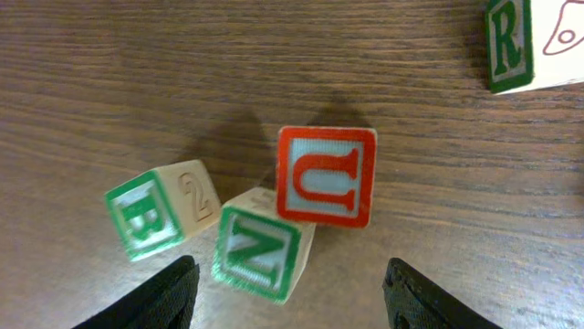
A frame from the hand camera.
left or right from the jaws to the block @ (325, 170): right
fingers to the block @ (325, 170) forward along the approach axis (cm): 1
